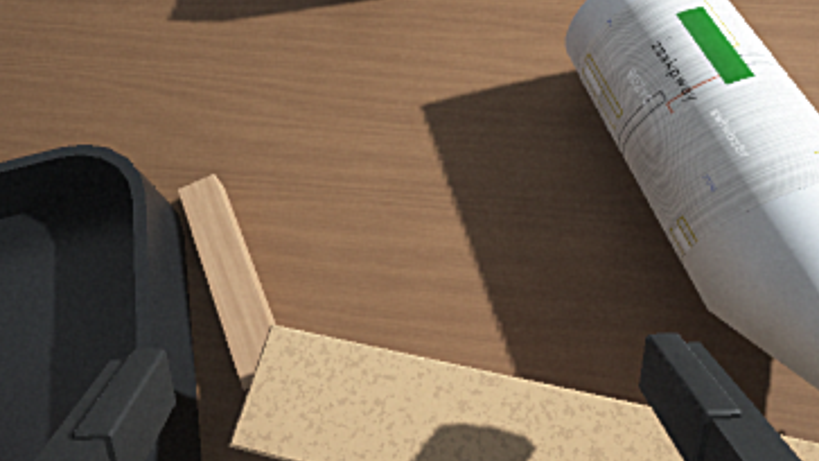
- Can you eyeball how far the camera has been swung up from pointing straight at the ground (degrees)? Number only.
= 25
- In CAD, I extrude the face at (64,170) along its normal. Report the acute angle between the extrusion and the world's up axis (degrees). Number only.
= 90
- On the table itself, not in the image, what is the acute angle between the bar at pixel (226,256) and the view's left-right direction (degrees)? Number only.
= 64
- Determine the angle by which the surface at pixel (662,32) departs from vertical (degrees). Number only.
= 64
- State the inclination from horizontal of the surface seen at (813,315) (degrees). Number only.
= 50
